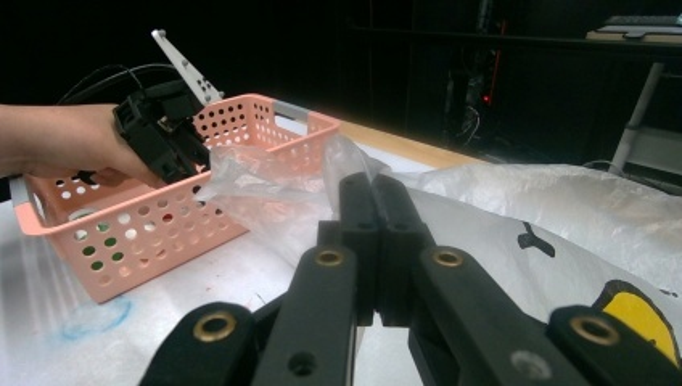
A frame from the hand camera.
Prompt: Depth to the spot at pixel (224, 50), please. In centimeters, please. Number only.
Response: 119.7

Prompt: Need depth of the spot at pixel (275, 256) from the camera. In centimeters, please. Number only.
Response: 32.0

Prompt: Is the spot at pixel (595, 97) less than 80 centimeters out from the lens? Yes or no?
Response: no

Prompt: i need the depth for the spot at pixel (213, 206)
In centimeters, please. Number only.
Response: 31.2

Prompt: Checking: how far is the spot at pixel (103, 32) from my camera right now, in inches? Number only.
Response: 35.9

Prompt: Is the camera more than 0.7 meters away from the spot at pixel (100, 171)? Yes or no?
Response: no

